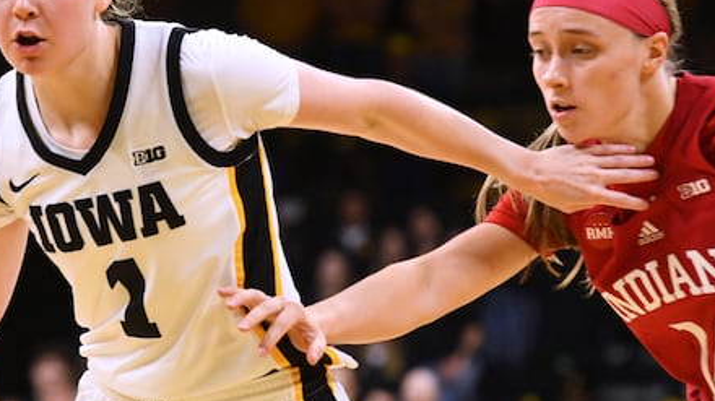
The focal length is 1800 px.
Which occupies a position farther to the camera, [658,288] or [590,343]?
[590,343]

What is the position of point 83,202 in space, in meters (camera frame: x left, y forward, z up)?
(0.65, 4.23, 0.00)

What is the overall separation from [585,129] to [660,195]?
0.24m

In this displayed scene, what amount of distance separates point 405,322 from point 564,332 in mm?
8551

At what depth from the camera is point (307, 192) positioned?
14.4 metres

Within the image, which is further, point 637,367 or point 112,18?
point 637,367

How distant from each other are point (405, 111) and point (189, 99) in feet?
1.68

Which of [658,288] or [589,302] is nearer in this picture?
[658,288]

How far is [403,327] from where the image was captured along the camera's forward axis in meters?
4.62

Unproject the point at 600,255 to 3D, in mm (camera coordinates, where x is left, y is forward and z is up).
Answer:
(-603, 4513, -137)

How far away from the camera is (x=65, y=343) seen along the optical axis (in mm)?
15233

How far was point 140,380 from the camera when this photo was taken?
169 inches

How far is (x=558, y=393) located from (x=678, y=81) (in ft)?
27.2

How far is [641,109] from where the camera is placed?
14.4ft

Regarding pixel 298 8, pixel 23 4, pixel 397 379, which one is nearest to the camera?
pixel 23 4

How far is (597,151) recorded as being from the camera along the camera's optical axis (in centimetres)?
435

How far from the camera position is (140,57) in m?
4.30

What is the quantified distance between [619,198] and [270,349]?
895 mm

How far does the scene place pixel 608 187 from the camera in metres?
4.36

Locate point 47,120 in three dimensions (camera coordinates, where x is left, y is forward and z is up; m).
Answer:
(0.75, 4.32, 0.19)

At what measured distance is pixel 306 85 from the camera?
4287 millimetres

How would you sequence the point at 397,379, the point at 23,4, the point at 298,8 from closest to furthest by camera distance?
1. the point at 23,4
2. the point at 397,379
3. the point at 298,8

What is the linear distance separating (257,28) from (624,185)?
10.8 m
